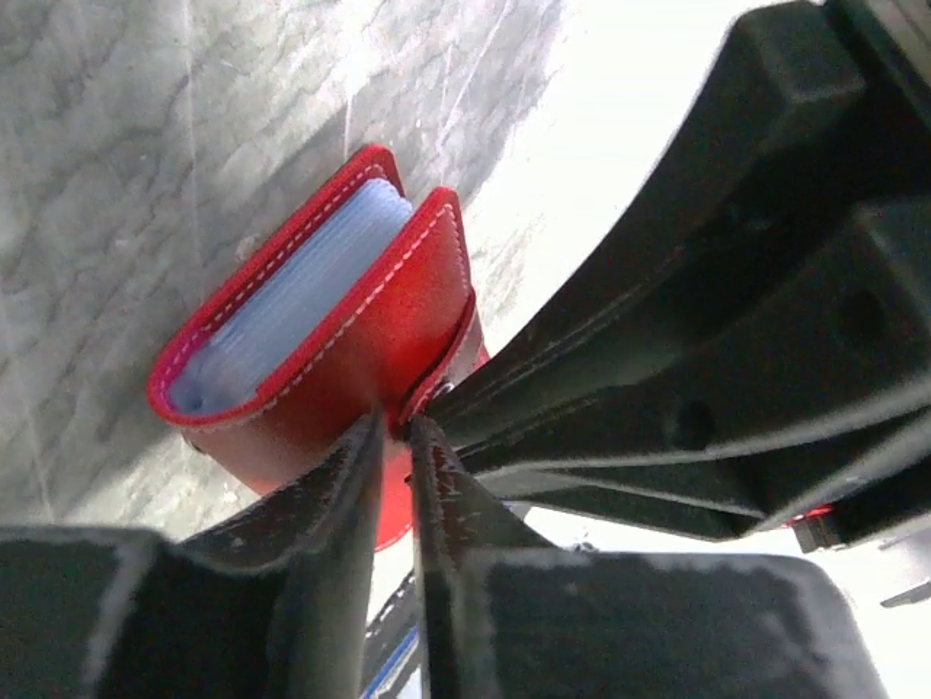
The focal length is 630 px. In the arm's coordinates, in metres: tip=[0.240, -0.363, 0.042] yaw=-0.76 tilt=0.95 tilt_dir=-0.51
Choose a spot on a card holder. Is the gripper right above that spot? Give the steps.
Card holder: pixel (333, 334)
Where the gripper would land: (302, 375)
Offset right in the image ≈ -0.015 m, after correcting for the viewing angle (in raw pixels, the point is right of the landing spot)
Offset up in the image ≈ 0.036 m
Image right, in the arm's axes = (cos(yaw), sin(yaw)) = (cos(-0.76), sin(-0.76)) = (0.725, -0.689)
Image up, in the arm's axes = (-sin(yaw), cos(yaw)) = (0.689, 0.725)
Move = offset right * image right + offset up * image up = -0.015 * (0.725, -0.689) + 0.036 * (0.689, 0.725) = (0.014, 0.036) m
Target = tip + move = (0.240, -0.363) + (0.014, 0.036) = (0.254, -0.327) m
Length of the move = sqrt(0.014^2 + 0.036^2) = 0.039 m
Lined up (within 0.02 m)? 0.039 >= 0.02, so no
